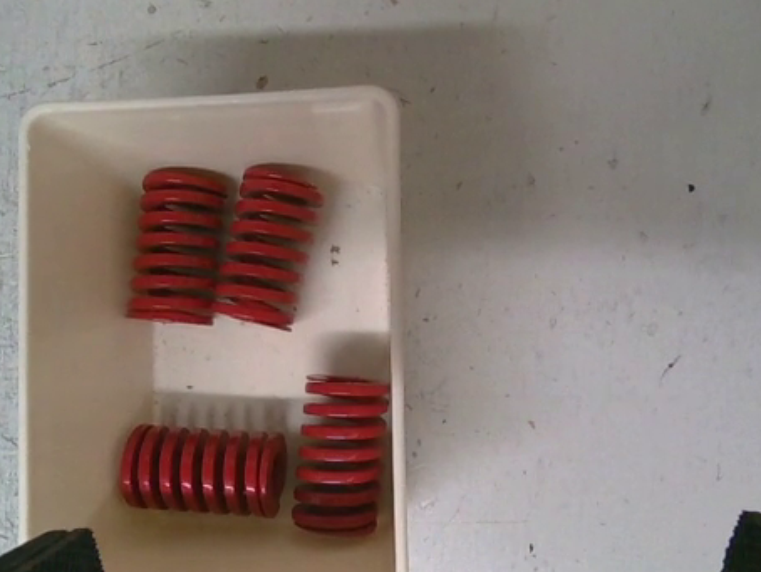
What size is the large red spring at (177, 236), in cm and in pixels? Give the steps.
Real size ≈ 5.2 cm
Edge pixels: (169, 320), (185, 170)
Apparent size = √((185 − 169)² + (320 − 170)²) = 151 px
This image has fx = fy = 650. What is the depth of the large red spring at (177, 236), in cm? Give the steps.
Distance = focal length × real size ÷ apparent size = 650 × 5.2 ÷ 151 = 22.4 cm
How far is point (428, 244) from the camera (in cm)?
24.6
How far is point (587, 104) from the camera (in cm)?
24.4
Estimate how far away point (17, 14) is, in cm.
25.8
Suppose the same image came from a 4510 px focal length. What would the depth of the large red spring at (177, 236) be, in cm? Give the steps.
Distance = focal length × real size ÷ apparent size = 4510 × 5.2 ÷ 151 = 155.3 cm
